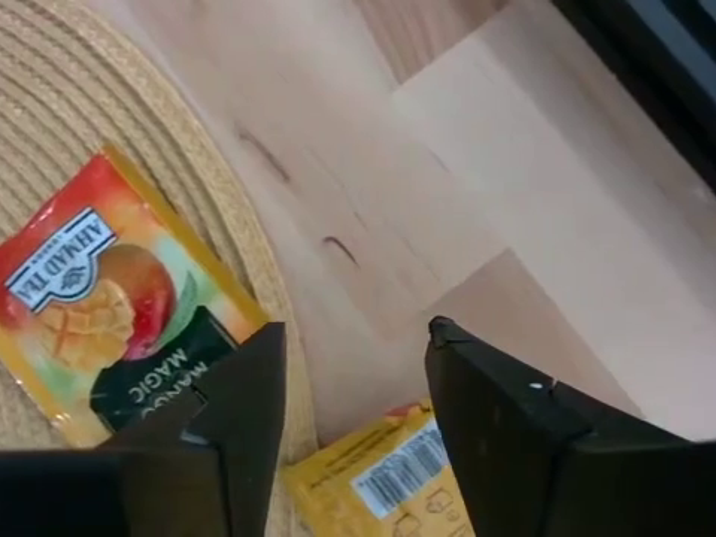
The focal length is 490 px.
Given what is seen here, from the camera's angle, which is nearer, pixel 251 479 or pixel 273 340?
pixel 251 479

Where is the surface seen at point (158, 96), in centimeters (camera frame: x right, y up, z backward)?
(-5.9, 5.1, -14.0)

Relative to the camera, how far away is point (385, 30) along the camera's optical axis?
0.145 m

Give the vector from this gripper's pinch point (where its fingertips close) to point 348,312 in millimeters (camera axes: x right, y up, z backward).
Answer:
(-5, 6, -33)

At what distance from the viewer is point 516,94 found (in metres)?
0.145

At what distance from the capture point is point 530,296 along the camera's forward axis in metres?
0.144

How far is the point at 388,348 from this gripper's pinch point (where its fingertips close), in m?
0.034

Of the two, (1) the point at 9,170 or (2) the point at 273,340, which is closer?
(2) the point at 273,340

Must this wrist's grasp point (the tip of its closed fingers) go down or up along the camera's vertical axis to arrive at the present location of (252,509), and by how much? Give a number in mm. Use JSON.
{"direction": "down", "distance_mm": 19}

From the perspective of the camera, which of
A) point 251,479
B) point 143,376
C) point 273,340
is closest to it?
point 251,479

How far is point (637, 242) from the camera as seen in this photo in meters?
0.145

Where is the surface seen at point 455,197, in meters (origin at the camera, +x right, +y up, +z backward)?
(0.028, 0.021, -0.144)

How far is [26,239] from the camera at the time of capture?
131 mm

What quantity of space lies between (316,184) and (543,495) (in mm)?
103

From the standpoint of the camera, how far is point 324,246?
14.3 centimetres

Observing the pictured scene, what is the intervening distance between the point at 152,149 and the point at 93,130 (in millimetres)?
20

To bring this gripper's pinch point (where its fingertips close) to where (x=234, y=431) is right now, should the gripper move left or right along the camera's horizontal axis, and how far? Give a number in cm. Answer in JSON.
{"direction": "left", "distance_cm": 1.8}

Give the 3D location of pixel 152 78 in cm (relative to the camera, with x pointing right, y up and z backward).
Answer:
(-6.1, 5.7, -14.0)

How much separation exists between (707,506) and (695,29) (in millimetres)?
131

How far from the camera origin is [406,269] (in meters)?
0.144

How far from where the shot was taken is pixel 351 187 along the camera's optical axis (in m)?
0.144

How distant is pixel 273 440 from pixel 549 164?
0.360 ft

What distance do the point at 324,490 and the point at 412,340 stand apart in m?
0.048

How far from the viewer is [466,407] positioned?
8.6 cm

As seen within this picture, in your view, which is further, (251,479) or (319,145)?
(319,145)

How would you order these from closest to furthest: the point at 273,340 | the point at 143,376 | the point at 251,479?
1. the point at 251,479
2. the point at 273,340
3. the point at 143,376

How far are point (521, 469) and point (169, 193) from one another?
0.117 meters
